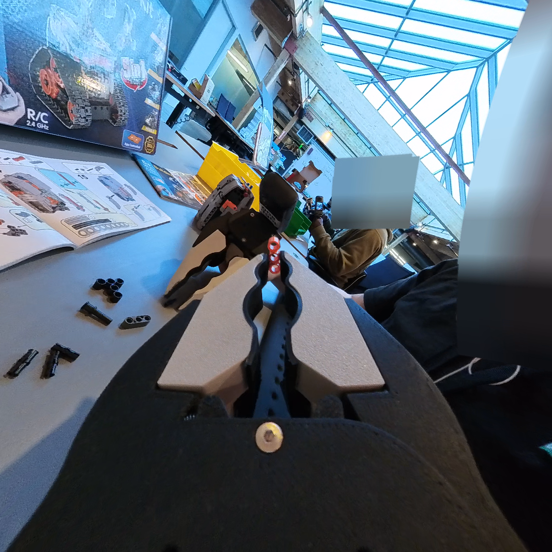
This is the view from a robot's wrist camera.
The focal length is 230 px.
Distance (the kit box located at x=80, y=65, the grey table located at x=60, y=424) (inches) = 15.4
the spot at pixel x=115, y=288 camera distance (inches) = 8.5
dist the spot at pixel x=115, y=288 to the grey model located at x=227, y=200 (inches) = 10.1
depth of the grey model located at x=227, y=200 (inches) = 16.3
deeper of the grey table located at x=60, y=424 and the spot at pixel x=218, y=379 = grey table located at x=60, y=424
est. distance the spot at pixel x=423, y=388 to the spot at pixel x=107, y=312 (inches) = 9.1
